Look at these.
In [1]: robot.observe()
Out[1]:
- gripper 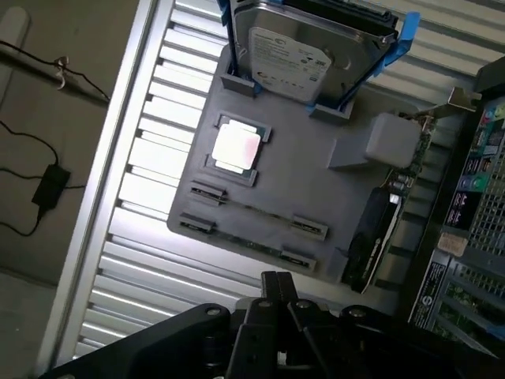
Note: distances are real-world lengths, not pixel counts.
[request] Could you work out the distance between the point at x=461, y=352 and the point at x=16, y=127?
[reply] It's about 1.522 m.
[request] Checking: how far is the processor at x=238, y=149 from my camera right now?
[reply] I'd say 0.312 m.
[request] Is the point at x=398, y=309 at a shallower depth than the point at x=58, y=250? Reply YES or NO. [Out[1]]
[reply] YES.
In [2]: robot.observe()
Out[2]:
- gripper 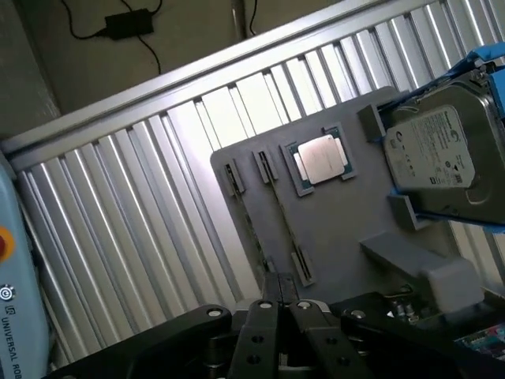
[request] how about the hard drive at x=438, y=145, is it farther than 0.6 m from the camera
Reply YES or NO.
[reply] NO.
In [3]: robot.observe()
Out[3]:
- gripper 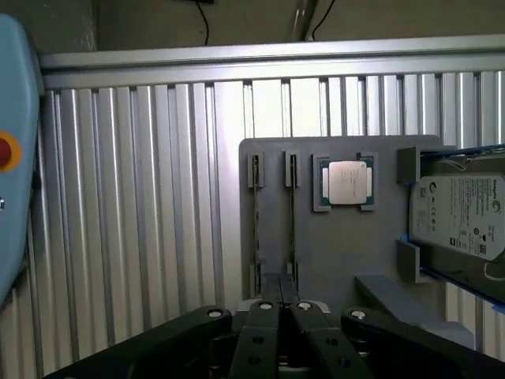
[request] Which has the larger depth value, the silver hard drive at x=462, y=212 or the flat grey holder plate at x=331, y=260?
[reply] The flat grey holder plate is the more distant one.
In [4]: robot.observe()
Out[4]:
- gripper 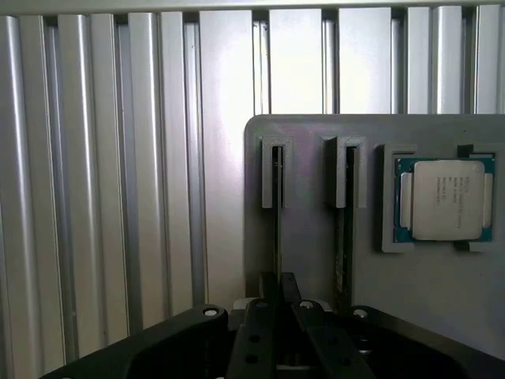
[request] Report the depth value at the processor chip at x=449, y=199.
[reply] Close to 0.160 m.
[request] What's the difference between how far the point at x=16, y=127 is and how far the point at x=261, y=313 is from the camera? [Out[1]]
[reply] It's 1.104 m farther away.
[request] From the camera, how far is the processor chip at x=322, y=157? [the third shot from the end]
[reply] Roughly 0.310 m.
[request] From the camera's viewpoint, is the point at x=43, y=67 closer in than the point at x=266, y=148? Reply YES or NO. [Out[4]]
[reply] NO.
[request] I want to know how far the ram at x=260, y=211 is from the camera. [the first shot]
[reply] Looks like 0.328 m.
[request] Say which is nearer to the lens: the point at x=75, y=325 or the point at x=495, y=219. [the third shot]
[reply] I'd say the point at x=495, y=219.
